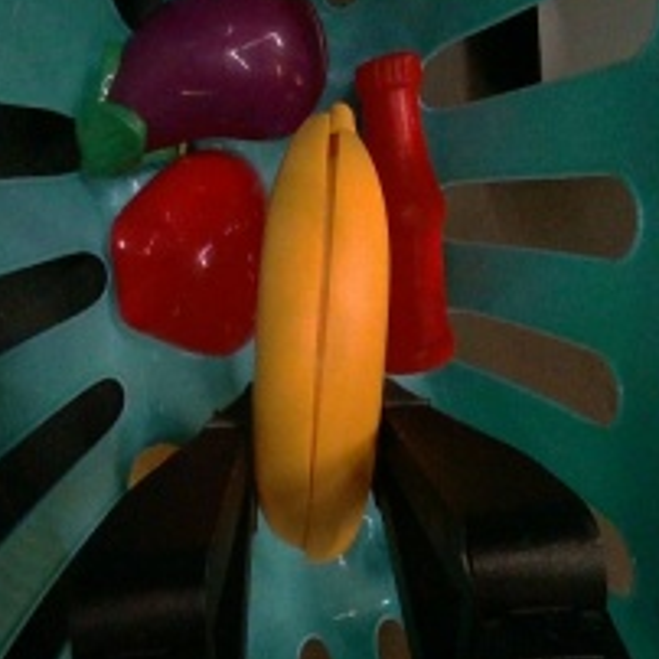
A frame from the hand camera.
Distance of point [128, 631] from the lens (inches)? Estimated at 2.7 inches.
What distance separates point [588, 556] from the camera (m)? Roughly 0.075 meters from the viewpoint.
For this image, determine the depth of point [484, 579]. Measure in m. Close to 0.073 meters.
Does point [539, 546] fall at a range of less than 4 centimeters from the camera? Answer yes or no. No
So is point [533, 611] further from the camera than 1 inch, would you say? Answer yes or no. Yes
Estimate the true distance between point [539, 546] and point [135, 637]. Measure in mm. roughly 57 millimeters
